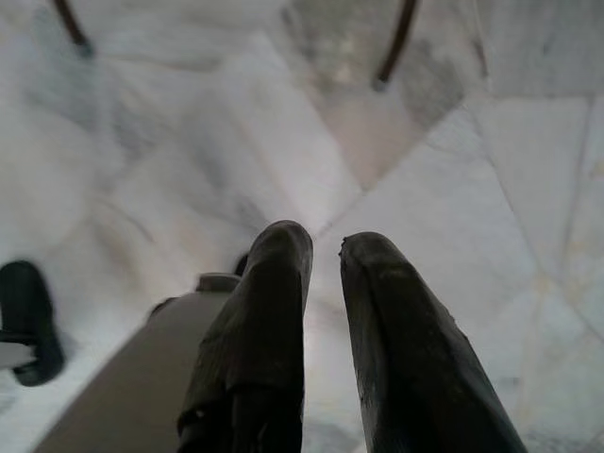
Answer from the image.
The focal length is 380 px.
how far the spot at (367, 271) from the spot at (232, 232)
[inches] approx. 23.1 in
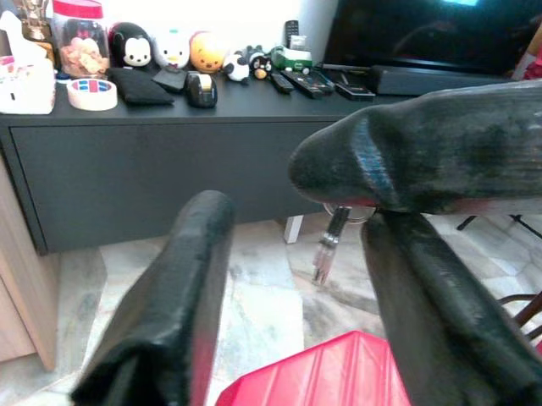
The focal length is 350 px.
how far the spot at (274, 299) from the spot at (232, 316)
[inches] approx. 5.9 in
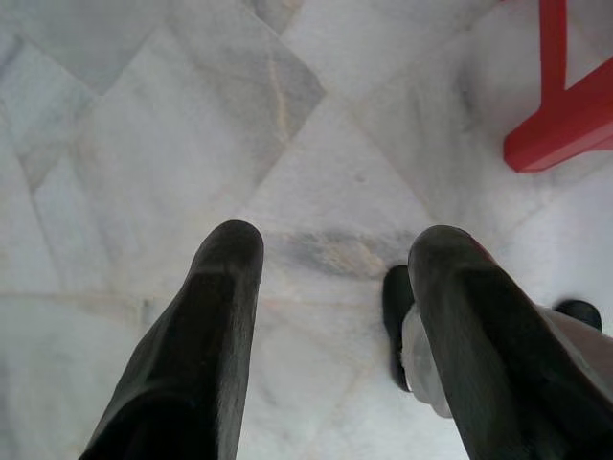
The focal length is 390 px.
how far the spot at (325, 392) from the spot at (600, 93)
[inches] approx. 21.8 in
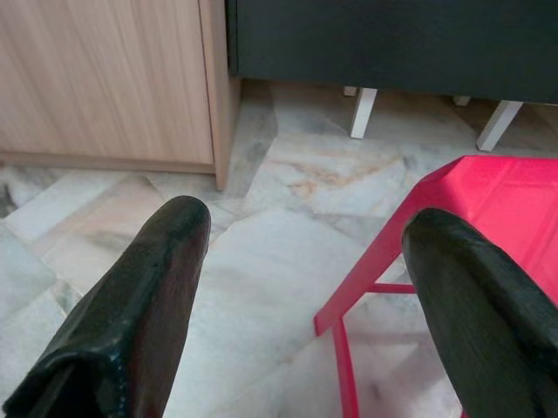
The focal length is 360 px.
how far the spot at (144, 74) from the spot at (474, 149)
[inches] approx. 37.6 in
